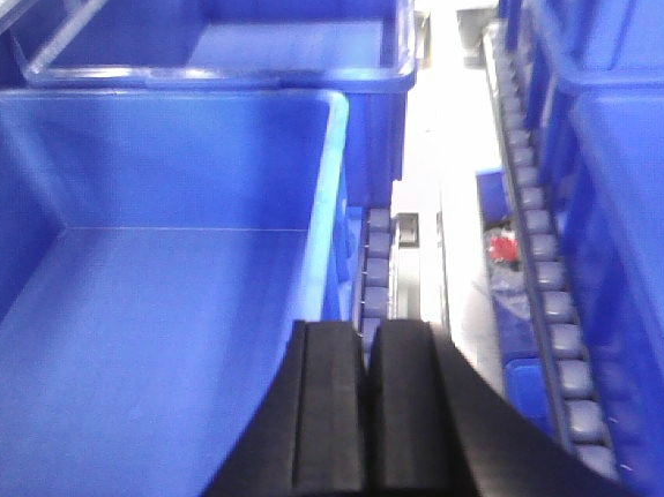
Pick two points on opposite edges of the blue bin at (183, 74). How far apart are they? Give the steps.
Real span ≈ 34.8 cm
Opposite edges: (27, 74), (413, 74)
Span in the image = 413 - 27 = 386 px
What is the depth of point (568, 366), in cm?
48.3
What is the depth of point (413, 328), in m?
0.111
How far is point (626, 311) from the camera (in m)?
0.395
